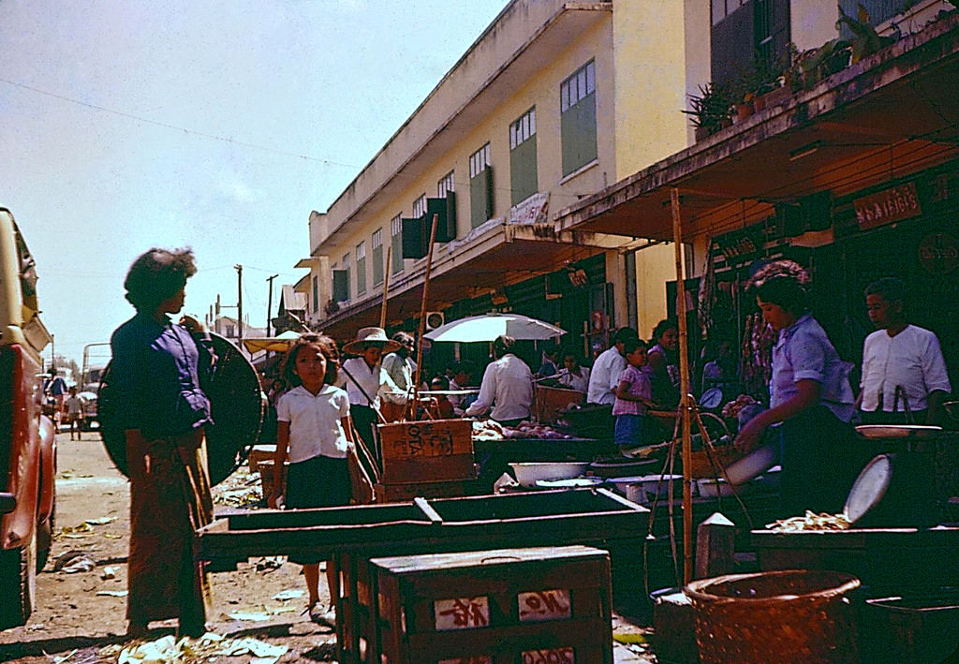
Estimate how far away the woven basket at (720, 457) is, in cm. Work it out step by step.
Edges: (691, 463), (742, 455)
True span ~ 32.8 cm
Span in the image = sqrt((742 - 691)**2 + (463 - 455)**2) = 52 px
Focal length ~ 1040 px
Distance = focal length * true span / span in the image = 1040 * 32.8 / 52 = 656.0 cm
